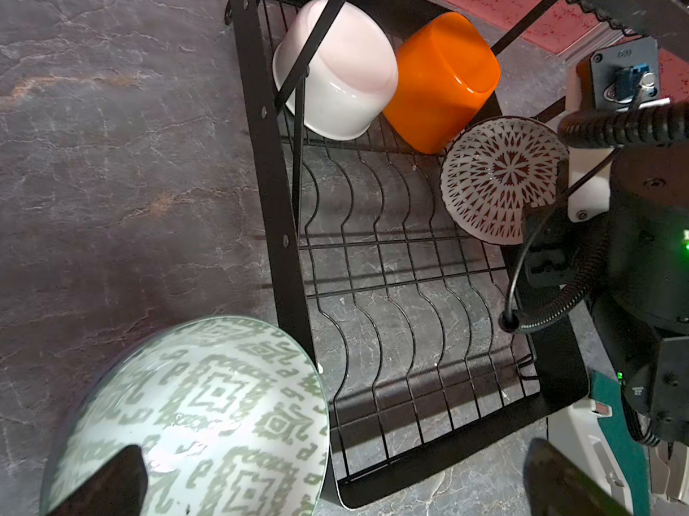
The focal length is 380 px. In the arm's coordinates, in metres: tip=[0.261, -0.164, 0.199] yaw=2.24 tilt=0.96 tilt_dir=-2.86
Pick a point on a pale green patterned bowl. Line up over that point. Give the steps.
Pale green patterned bowl: at (213, 395)
Spot straight below the gripper: (220, 441)
Offset right in the image ≈ -0.008 m
Offset up in the image ≈ 0.019 m
Image right, in the arm's axes = (cos(yaw), sin(yaw)) = (cos(2.24), sin(2.24)) = (-0.620, 0.784)
Image up, in the arm's axes = (-sin(yaw), cos(yaw)) = (-0.784, -0.620)
Move = offset right · image right + offset up · image up = -0.008 · (-0.620, 0.784) + 0.019 · (-0.784, -0.620) = (-0.010, -0.018) m
Goal = tip + move = (0.261, -0.164) + (-0.010, -0.018) = (0.251, -0.182) m
Length of the move = √((-0.010)² + (-0.018)²) = 0.021 m
Lined up before the move (within 0.02 m)? 0.021 ≥ 0.02, so no
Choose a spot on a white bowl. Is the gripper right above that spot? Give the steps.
White bowl: at (352, 80)
Spot straight below the gripper: (220, 441)
Offset right in the image ≈ 0.078 m
Offset up in the image ≈ 0.245 m
Image right, in the arm's axes = (cos(yaw), sin(yaw)) = (cos(2.24), sin(2.24)) = (-0.620, 0.784)
Image up, in the arm's axes = (-sin(yaw), cos(yaw)) = (-0.784, -0.620)
Move = offset right · image right + offset up · image up = 0.078 · (-0.620, 0.784) + 0.245 · (-0.784, -0.620) = (-0.240, -0.091) m
Goal = tip + move = (0.261, -0.164) + (-0.240, -0.091) = (0.021, -0.255) m
Length of the move = √((-0.240)² + (-0.091)²) = 0.257 m
Lined up (within 0.02 m)? 0.257 ≥ 0.02, so no
